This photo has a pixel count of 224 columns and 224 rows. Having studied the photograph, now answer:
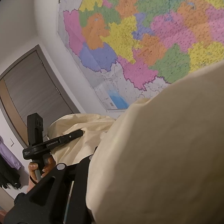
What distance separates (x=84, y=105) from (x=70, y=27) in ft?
2.593

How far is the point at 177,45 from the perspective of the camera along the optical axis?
155 millimetres

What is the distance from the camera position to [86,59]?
0.464m

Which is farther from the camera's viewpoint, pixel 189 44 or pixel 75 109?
pixel 75 109

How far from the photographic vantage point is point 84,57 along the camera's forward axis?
0.462 m

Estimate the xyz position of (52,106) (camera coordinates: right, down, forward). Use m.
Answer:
(-0.740, -0.066, 1.159)

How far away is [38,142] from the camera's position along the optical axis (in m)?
0.222

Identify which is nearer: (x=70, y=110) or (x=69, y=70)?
(x=69, y=70)

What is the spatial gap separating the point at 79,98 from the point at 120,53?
87.9 centimetres

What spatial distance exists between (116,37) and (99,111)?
2.101ft

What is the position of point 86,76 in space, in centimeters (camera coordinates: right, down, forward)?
(-14.8, -21.0, 58.2)

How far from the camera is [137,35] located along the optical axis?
0.206 m

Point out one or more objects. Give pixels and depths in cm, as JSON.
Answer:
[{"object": "grey door", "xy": [35, 96], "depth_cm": 106.4}]

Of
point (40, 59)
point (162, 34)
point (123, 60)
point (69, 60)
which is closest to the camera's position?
point (162, 34)

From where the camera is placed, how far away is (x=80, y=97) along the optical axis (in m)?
1.024

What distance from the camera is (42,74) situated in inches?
43.12

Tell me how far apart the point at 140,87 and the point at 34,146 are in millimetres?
362

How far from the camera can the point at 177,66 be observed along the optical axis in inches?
7.46
